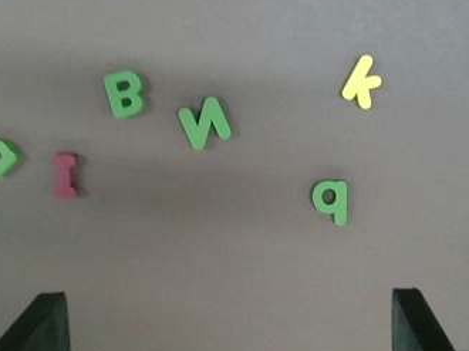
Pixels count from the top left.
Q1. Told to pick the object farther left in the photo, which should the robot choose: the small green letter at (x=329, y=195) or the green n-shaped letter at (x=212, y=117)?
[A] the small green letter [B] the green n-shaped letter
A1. [B]

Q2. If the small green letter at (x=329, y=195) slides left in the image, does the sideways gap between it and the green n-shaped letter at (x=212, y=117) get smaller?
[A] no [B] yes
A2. [B]

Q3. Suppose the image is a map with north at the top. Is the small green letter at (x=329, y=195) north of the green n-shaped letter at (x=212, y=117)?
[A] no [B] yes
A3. [A]

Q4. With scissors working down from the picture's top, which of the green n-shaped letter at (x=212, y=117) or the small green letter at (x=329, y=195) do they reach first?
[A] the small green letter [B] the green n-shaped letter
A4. [B]

